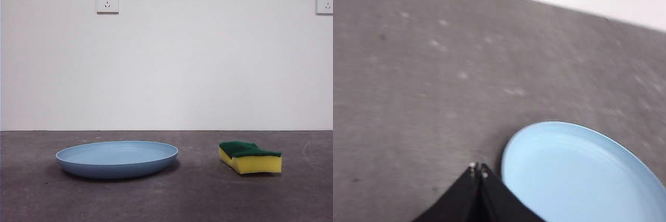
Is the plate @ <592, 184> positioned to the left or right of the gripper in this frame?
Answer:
right
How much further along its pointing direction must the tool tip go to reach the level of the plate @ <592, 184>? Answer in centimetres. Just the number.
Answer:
22.0
